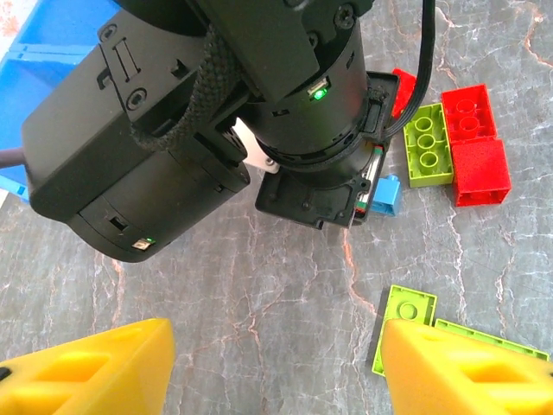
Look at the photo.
How far does the blue bin at (34, 60) lie from the point of view of this shot? Measure in cm.
=> 37.5 cm
what's the real distance point (249, 357) to the blue bin at (34, 60)
Measure in cm.
=> 39.0 cm
Give me the range from the camera to point (41, 289). Measure in cm.
=> 41.8 cm
